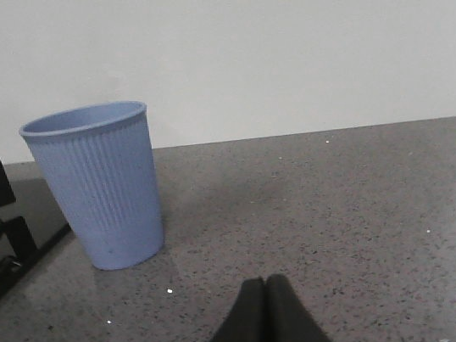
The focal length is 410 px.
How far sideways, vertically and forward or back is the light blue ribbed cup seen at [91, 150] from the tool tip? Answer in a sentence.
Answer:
The fingertips need to go 0.108 metres to the left, 0.005 metres up and 0.156 metres forward.
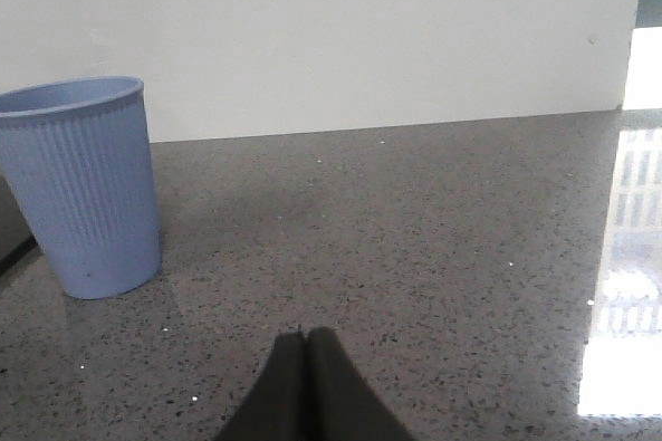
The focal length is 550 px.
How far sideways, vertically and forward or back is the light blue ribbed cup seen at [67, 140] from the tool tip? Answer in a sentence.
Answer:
The fingertips need to go 0.110 metres to the left, 0.017 metres up and 0.155 metres forward.
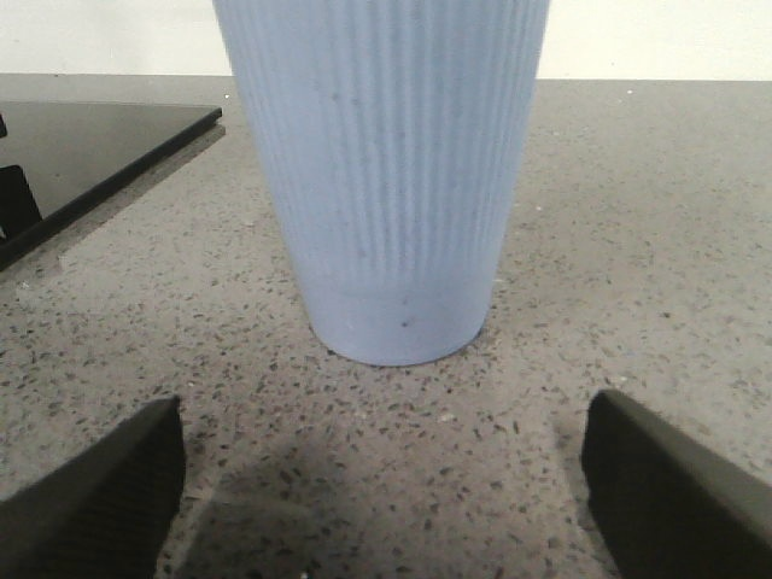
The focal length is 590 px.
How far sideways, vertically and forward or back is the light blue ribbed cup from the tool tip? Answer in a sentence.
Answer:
The fingertips need to go 0.001 metres to the left, 0.062 metres up and 0.019 metres forward.
